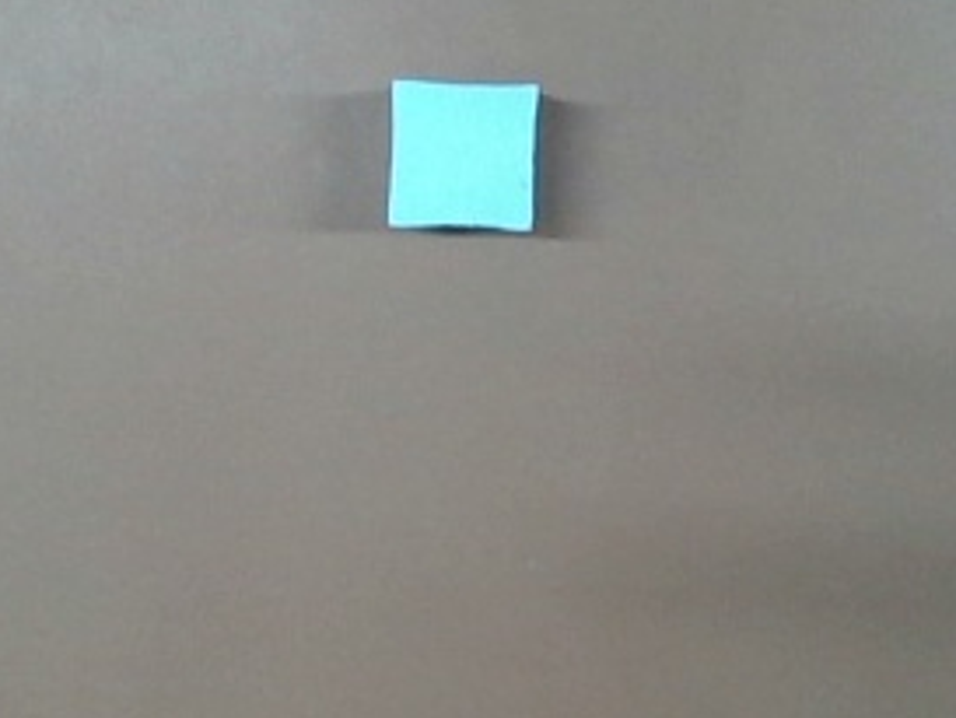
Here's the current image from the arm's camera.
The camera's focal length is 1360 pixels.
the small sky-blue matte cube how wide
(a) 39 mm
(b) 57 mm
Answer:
(b) 57 mm
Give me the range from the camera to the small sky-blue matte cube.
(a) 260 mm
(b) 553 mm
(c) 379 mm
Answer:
(b) 553 mm
